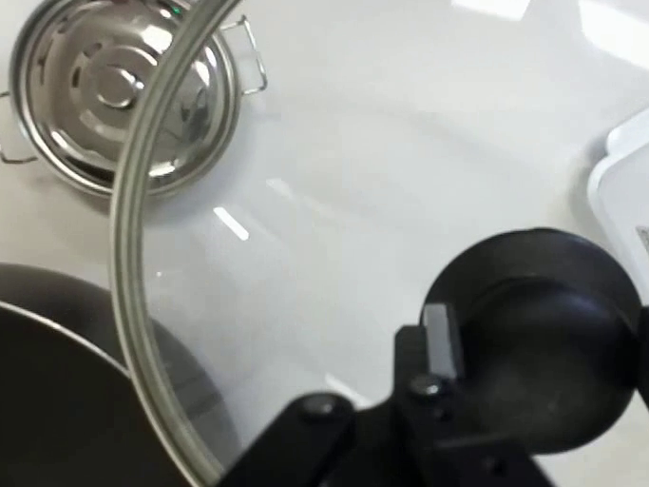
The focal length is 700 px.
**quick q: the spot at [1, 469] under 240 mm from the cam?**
Nope.

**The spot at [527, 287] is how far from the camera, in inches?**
6.1 in.

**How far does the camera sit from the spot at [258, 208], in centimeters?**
37.9 cm.

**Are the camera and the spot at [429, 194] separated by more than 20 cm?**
Yep.

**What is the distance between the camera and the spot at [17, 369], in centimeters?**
38.6 cm.

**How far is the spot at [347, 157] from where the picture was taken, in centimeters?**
37.5 cm.

